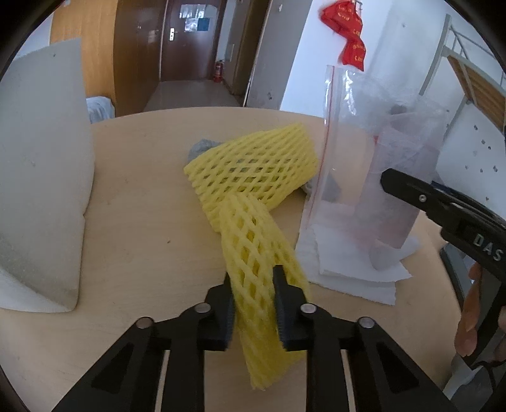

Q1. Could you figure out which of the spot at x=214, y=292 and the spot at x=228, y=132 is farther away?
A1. spot at x=228, y=132

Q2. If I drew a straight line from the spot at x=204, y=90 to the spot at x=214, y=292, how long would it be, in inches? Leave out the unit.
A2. 124.7

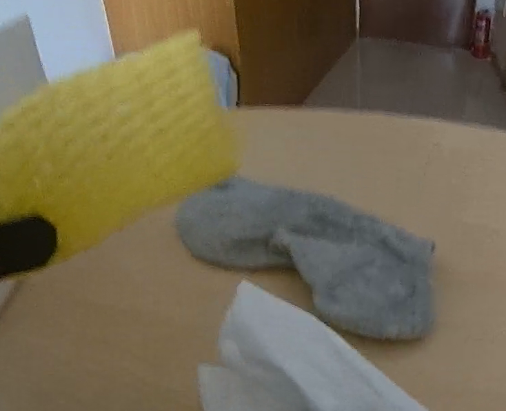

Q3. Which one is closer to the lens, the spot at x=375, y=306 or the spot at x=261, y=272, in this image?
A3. spot at x=375, y=306

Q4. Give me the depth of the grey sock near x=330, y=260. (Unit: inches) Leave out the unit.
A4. 8.1

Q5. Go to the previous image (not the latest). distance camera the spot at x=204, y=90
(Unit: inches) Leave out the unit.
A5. 95.2

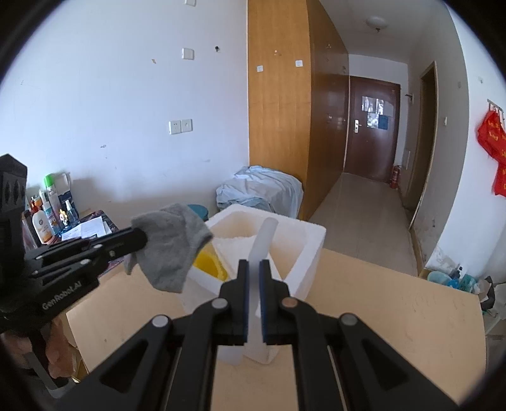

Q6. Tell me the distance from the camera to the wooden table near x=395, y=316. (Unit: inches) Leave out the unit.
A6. 10.6

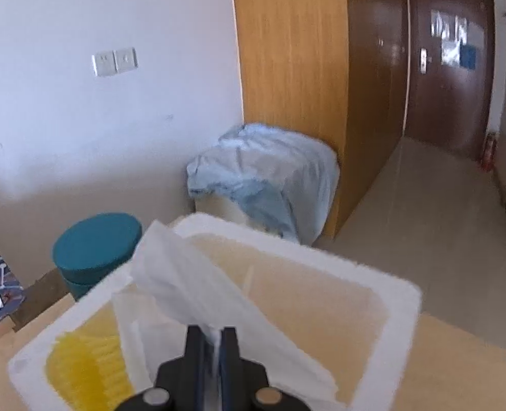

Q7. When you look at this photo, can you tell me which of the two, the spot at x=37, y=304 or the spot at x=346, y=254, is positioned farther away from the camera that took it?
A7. spot at x=346, y=254

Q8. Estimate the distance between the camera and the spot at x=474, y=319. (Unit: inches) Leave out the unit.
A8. 46.3

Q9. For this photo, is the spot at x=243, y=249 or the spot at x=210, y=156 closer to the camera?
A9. spot at x=243, y=249

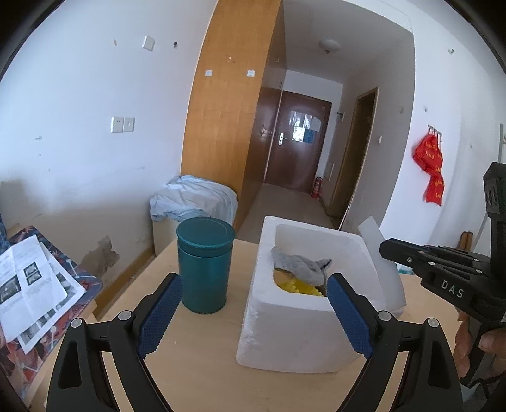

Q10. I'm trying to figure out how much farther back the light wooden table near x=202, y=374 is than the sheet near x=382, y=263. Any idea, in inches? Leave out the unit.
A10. 1.3

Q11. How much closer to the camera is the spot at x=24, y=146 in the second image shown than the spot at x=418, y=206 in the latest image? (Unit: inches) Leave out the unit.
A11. 45.4

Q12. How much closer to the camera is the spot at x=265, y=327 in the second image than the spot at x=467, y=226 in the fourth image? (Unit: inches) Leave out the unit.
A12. 67.7

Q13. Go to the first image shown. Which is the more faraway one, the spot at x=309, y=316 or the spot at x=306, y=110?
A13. spot at x=306, y=110

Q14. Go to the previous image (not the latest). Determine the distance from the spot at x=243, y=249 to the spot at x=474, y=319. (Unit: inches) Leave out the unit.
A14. 61.0

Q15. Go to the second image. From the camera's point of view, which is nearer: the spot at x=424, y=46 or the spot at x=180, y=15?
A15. spot at x=180, y=15

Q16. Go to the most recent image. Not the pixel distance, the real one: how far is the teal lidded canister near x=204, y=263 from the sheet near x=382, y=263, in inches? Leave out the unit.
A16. 8.5

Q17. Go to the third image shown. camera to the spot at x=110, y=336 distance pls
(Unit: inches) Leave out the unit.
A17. 9.3

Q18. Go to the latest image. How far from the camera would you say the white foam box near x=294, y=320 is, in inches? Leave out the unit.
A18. 6.2

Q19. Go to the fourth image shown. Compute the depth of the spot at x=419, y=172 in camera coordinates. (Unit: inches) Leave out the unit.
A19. 101.2

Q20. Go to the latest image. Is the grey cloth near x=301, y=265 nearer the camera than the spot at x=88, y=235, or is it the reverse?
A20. grey cloth near x=301, y=265

